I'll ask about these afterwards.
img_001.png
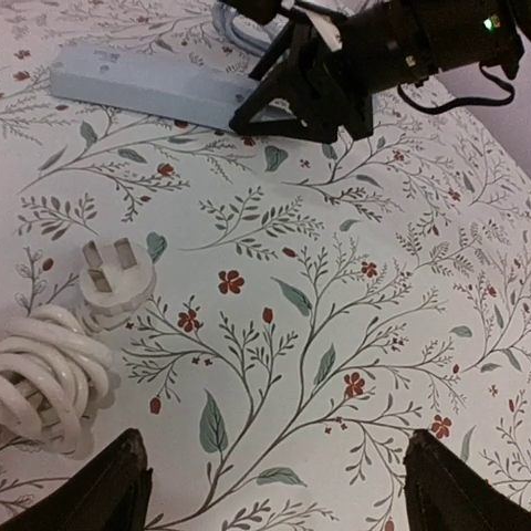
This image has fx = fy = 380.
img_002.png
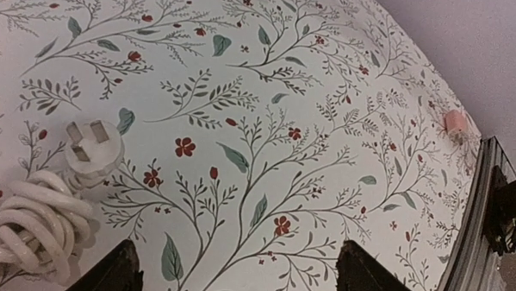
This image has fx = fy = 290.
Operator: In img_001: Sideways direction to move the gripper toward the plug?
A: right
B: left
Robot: B
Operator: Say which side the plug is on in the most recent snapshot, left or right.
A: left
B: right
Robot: A
